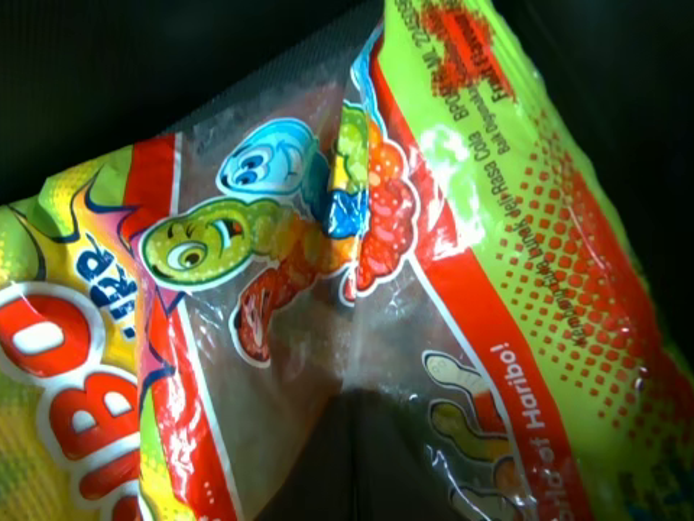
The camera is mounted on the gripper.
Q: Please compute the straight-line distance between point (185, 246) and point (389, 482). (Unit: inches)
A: about 1.9 inches
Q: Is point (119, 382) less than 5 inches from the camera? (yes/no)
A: yes
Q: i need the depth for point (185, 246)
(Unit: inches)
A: about 3.2 inches
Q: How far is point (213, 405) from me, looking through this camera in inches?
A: about 2.9 inches
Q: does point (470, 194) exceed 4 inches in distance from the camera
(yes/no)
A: no
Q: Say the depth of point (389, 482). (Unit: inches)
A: about 2.5 inches
